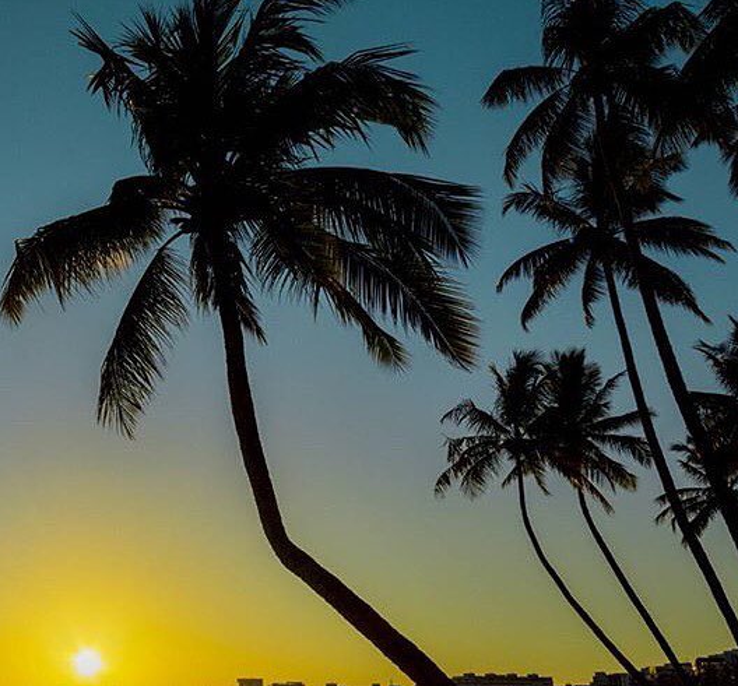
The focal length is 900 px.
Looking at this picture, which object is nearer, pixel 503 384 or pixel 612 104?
pixel 612 104

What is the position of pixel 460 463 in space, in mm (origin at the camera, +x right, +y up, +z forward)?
(3336, -4410, 32870)

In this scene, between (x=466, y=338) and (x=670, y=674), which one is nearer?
(x=466, y=338)

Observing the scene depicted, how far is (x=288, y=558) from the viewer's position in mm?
9775

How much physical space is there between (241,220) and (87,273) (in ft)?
7.29

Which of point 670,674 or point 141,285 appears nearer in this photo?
point 141,285

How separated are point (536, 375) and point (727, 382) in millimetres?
7554

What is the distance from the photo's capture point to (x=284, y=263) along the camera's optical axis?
11.9 metres

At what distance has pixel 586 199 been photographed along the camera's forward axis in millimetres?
24514

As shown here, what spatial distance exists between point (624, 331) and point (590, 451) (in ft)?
34.8

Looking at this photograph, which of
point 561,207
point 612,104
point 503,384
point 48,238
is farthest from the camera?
point 503,384

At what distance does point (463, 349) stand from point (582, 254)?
45.3 feet

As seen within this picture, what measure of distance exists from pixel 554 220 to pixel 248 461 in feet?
54.1

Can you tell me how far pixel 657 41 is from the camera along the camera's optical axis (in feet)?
59.9

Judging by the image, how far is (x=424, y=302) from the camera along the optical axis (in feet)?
38.6

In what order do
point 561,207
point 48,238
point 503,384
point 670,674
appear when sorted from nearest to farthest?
point 48,238, point 561,207, point 503,384, point 670,674

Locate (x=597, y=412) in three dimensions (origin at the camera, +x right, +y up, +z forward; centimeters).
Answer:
(786, -243, 3139)

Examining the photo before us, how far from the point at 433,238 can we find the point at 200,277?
3111mm

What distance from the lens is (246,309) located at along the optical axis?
1276cm

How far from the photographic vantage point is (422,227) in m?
11.5

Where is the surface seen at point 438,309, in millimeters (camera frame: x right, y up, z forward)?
(887, 429, 11717)

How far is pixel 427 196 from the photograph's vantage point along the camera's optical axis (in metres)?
11.5

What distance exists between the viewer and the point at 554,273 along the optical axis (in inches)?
964
